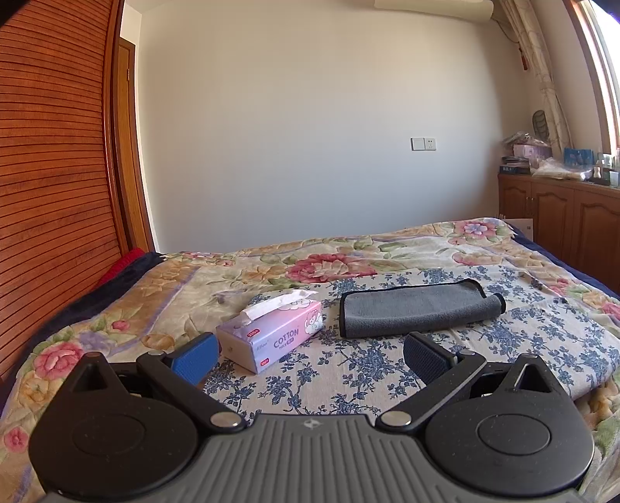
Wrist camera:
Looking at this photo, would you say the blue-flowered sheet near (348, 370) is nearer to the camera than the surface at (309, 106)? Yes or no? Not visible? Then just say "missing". Yes
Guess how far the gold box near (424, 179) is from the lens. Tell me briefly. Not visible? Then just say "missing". missing
